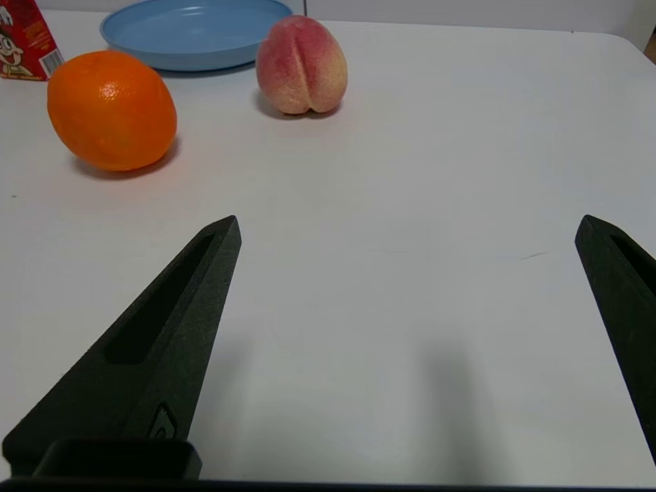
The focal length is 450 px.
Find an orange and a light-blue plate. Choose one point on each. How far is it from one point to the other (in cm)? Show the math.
Orange: pixel (111, 108), depth ≈ 27.3 cm
Light-blue plate: pixel (184, 35), depth ≈ 49.7 cm
Offset across the image ≈ 16.1 cm
Depth offset = 49.7 - 27.3 = 22.4 cm
Total distance = √(offset across the image² + depth offset²) = √(16.1² + 22.4²) = 27.6 cm
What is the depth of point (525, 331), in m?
0.227
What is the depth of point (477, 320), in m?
0.230
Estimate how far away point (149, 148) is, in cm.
29.8
